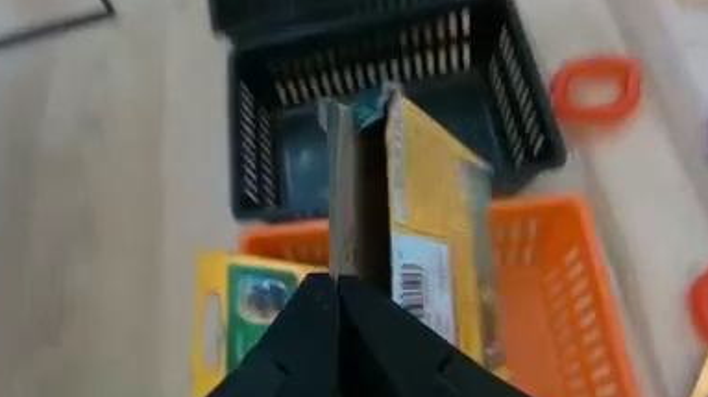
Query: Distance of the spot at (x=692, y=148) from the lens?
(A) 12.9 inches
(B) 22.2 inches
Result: (A) 12.9 inches
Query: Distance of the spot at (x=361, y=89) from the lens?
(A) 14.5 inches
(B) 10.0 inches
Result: (A) 14.5 inches
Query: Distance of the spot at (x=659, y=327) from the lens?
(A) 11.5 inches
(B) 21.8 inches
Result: (A) 11.5 inches
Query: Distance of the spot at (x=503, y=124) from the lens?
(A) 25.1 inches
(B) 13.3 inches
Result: (B) 13.3 inches
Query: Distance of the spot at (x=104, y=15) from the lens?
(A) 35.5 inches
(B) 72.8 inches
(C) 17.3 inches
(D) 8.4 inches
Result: (C) 17.3 inches
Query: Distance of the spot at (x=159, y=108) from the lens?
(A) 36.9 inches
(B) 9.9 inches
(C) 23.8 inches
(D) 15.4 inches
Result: (D) 15.4 inches
